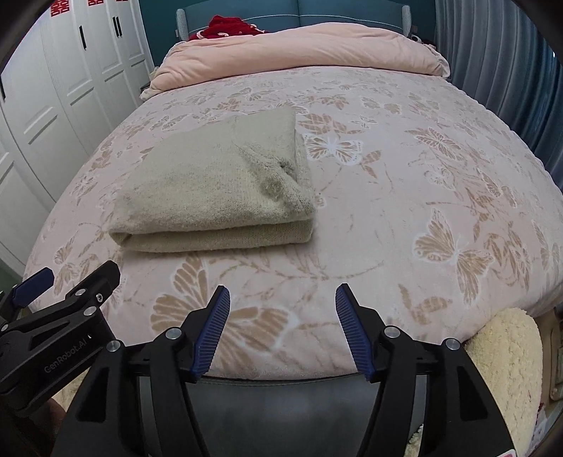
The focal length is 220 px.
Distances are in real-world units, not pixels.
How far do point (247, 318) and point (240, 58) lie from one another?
102.3cm

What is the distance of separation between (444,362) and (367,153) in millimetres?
351

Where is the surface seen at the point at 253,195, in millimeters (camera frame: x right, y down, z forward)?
(-28, -33, 215)

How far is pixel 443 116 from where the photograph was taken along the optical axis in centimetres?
48.8

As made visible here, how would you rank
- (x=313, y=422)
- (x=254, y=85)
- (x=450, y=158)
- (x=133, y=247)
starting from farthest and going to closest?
(x=254, y=85) → (x=450, y=158) → (x=133, y=247) → (x=313, y=422)

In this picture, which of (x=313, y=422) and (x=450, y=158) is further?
(x=450, y=158)

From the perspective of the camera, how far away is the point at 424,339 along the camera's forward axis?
0.170 meters

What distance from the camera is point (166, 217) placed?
21.1 cm

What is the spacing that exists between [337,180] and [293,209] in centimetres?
13.1

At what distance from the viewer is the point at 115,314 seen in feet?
0.657

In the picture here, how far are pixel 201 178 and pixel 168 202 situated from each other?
0.045 meters

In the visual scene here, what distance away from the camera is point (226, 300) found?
0.379 ft

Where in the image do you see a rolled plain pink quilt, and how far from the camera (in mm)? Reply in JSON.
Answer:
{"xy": [300, 51], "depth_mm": 770}

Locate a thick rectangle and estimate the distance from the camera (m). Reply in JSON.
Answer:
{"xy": [217, 188], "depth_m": 0.221}

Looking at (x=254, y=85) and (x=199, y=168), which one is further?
(x=254, y=85)

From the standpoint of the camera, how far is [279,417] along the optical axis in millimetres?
157

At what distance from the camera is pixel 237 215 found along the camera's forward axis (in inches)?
8.22

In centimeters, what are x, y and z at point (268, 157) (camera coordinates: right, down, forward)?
(-1.4, -7.6, 22.6)

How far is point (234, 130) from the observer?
29.5 centimetres
